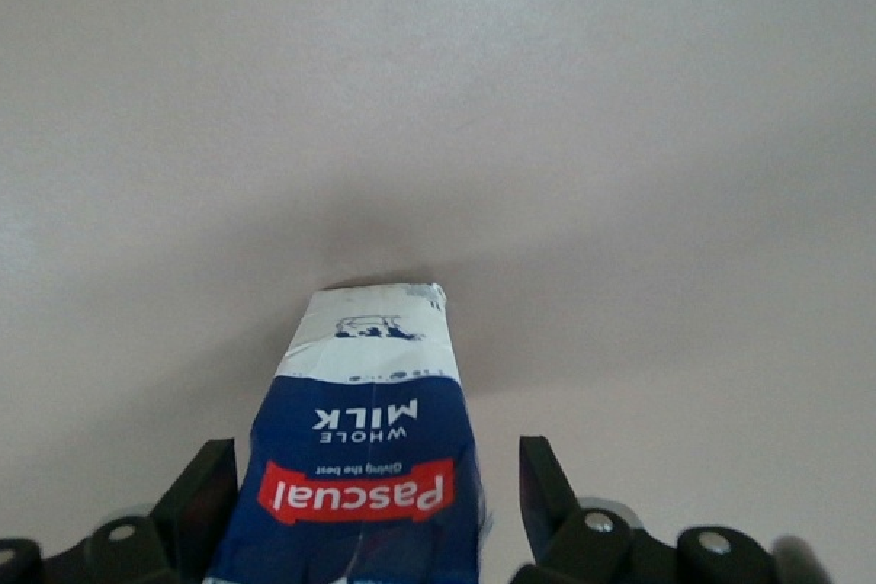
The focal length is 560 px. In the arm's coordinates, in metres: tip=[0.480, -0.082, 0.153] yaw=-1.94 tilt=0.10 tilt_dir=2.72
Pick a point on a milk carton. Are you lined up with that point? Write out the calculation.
Milk carton: at (369, 465)
Spot straight below the gripper: (377, 453)
Error right in the image ~ -0.001 m
Error up in the image ~ 0.004 m
Image right, in the arm's axes = (cos(yaw), sin(yaw)) = (cos(-1.94), sin(-1.94)) = (-0.361, -0.933)
Image up, in the arm's axes = (-sin(yaw), cos(yaw)) = (0.933, -0.361)
Move = error right * image right + error up * image up = -0.001 * (-0.361, -0.933) + 0.004 * (0.933, -0.361) = (0.004, -0.001) m
Goal = tip + move = (0.480, -0.082) + (0.004, -0.001) = (0.484, -0.083) m
Length of the move = sqrt(0.004**2 + (-0.001)**2) = 0.004 m
Lined up (within 0.02 m)? 0.004 < 0.02, so yes
